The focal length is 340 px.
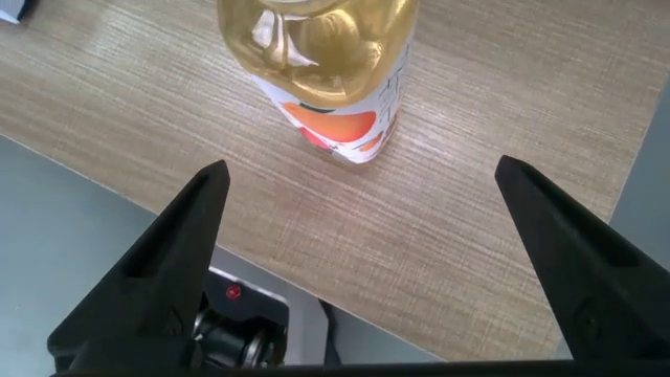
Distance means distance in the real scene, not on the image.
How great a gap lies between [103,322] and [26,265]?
1364 millimetres

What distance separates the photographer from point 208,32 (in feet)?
0.894

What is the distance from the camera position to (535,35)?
0.809 ft

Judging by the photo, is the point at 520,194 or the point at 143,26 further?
the point at 143,26

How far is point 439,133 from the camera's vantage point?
0.246 meters

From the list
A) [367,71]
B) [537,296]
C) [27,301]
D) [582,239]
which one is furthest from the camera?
[27,301]

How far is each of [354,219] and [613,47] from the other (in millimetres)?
219

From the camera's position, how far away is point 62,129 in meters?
0.278

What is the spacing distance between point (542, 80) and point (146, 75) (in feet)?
0.991

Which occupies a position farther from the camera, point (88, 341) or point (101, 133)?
point (101, 133)

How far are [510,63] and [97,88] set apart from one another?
0.322 m

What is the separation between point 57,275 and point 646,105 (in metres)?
1.374

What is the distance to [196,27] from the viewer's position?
0.274m

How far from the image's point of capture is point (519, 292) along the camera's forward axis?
0.227 metres

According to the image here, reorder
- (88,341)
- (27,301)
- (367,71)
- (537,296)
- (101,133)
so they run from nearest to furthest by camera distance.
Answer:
(88,341), (367,71), (537,296), (101,133), (27,301)

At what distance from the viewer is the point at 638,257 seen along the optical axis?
0.074 meters

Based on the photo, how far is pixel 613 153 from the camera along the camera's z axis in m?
0.233

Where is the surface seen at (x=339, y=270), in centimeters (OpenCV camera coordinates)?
(0.4, 6.1, 24.1)

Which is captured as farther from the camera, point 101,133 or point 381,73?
point 101,133

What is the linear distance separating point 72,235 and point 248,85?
1.109 m

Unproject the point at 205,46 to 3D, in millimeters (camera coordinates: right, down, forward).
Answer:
(-102, -109, 272)

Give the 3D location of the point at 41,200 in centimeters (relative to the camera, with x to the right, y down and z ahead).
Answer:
(-93.3, 5.3, 108.3)

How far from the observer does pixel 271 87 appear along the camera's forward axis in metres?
0.119
